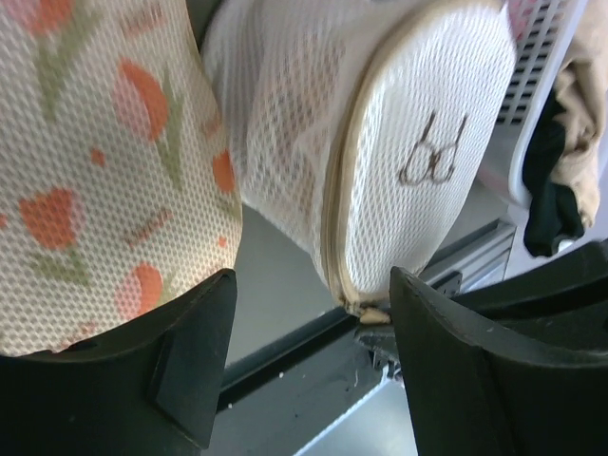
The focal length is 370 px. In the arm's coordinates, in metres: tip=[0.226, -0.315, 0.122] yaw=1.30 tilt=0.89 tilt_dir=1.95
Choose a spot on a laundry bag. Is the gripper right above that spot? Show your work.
Laundry bag: at (359, 104)
Where the gripper would land: (226, 233)
Gap right in the image ≈ 0.018 m
Gap up in the image ≈ 0.065 m
Image right, in the arm's axes = (cos(yaw), sin(yaw)) = (cos(1.30), sin(1.30)) = (0.267, 0.964)
Image up, in the arm's axes = (-sin(yaw), cos(yaw)) = (-0.964, 0.267)
Move = gap right * image right + gap up * image up = 0.018 * (0.267, 0.964) + 0.065 * (-0.964, 0.267) = (-0.058, 0.035) m
New position = tip + move = (0.226, -0.315) + (-0.058, 0.035) = (0.168, -0.280) m
Length of the move = sqrt((-0.058)^2 + 0.035^2) = 0.068 m
Lined up (within 0.02 m)? 0.068 >= 0.02, so no
